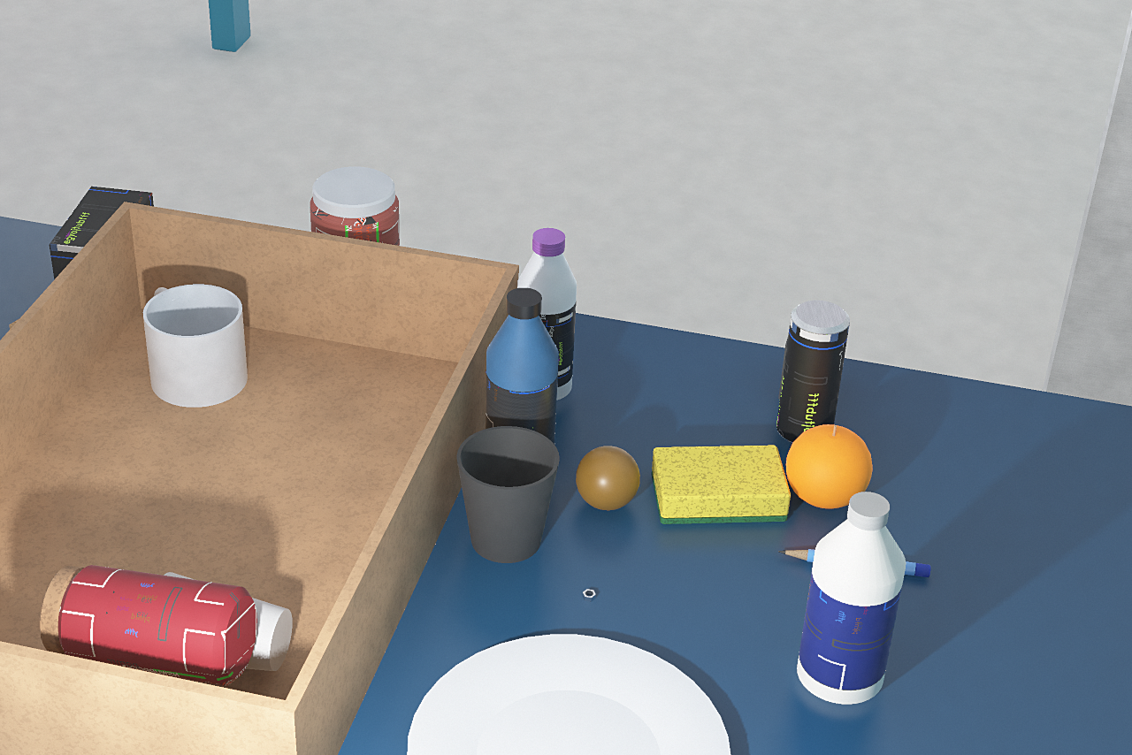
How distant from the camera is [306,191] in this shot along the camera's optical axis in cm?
328.4

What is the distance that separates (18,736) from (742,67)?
2.732 m

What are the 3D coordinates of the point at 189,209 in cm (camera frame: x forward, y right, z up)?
(321.7, -66.9, 30.0)

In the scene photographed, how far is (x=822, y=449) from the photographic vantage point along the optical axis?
1.578 metres

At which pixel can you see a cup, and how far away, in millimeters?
[507, 510], 1494 millimeters

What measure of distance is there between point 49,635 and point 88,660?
0.083m

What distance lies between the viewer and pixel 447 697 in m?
1.391

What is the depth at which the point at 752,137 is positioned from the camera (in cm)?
352.0

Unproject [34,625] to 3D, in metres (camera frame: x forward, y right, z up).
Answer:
(1.452, -0.426, -0.199)

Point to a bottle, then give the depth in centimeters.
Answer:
(852, 605), 136.0 centimeters

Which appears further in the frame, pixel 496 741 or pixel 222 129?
pixel 222 129

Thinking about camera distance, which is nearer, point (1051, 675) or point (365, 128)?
point (1051, 675)

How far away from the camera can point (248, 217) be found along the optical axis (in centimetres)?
320.2

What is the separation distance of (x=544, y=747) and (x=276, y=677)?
0.221m

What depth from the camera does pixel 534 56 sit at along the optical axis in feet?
12.402

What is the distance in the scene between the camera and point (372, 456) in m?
1.648

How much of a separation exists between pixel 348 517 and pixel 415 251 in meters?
0.284

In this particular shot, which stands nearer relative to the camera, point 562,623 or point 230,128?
point 562,623

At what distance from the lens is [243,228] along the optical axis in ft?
5.724
